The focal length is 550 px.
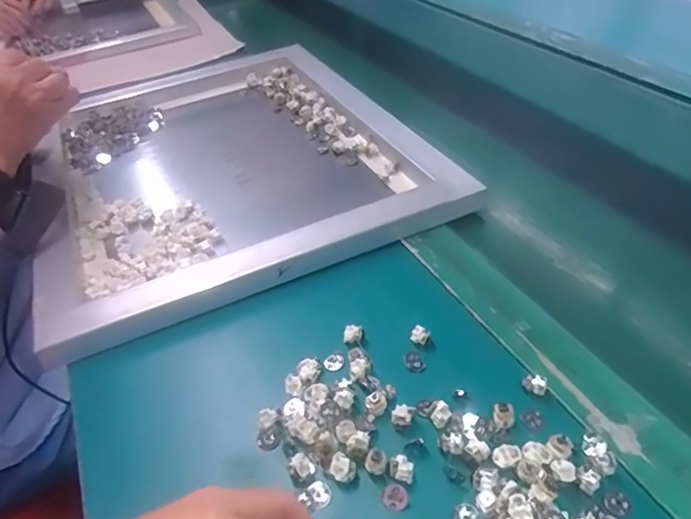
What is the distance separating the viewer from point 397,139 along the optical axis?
0.654 meters

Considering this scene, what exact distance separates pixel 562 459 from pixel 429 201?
0.263 meters

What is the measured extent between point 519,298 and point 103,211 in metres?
0.437

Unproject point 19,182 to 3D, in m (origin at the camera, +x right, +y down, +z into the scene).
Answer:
(-0.303, -0.071, 0.513)

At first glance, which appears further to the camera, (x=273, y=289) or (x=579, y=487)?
(x=273, y=289)

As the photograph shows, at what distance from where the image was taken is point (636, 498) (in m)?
0.325

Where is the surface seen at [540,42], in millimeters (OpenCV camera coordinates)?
(310, -344, 878)

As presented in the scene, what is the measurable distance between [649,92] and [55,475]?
2.926ft

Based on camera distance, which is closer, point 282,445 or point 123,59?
point 282,445

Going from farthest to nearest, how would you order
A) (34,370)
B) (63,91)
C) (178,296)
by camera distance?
(34,370) > (63,91) > (178,296)

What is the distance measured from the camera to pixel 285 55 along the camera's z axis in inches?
34.13

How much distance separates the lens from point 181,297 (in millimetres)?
462

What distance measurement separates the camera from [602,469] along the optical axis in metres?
0.327

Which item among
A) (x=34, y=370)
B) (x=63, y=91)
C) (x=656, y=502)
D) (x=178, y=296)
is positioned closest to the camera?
(x=656, y=502)

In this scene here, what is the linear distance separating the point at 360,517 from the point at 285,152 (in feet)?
1.526

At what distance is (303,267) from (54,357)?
0.213 m

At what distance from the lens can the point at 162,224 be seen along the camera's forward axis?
1.877 feet

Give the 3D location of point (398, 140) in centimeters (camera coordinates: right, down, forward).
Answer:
(6.3, -14.0, 65.2)

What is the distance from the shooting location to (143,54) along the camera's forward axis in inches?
41.73

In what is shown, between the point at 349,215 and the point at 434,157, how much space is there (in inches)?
5.33

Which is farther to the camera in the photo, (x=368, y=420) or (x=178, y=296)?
(x=178, y=296)

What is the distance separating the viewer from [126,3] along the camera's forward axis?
1.296 metres

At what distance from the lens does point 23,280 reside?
0.547 m
